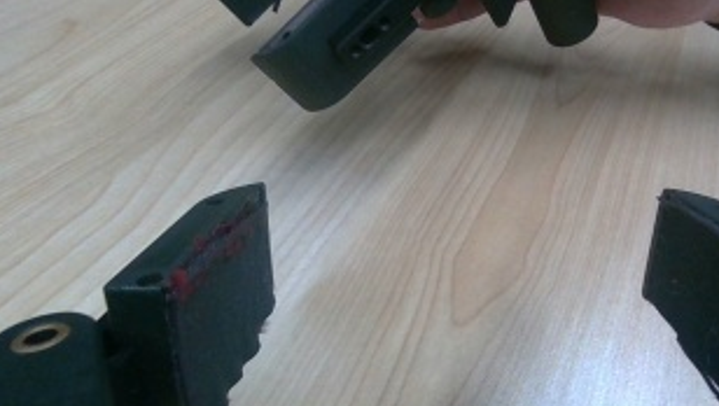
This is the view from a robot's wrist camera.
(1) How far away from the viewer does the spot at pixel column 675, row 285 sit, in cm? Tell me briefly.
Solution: The spot at pixel column 675, row 285 has a depth from the camera of 8.8cm.
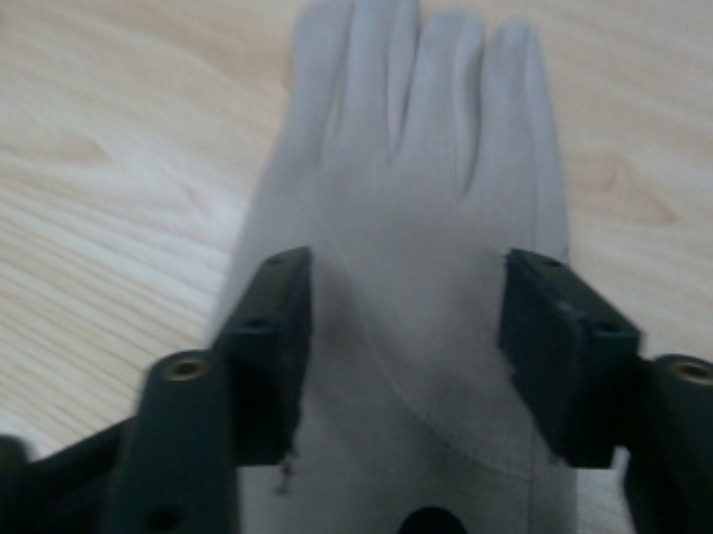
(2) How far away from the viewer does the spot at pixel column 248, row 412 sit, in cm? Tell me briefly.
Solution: The spot at pixel column 248, row 412 has a depth from the camera of 7.2cm.
